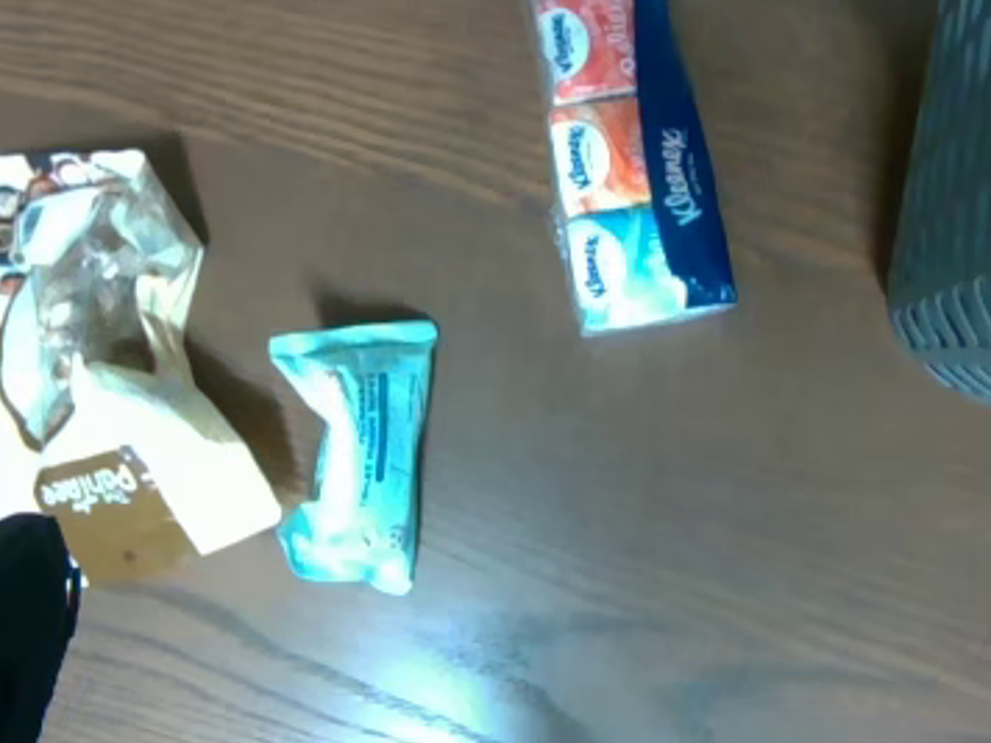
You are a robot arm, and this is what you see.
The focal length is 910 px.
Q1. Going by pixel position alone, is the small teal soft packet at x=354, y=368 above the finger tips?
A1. Yes

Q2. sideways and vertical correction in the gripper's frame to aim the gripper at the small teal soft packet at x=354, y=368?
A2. 6.6 cm to the left, 16.3 cm down

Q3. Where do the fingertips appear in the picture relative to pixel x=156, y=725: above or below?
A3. Above

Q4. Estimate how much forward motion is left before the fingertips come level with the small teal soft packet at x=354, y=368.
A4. Approx. 28.2 cm

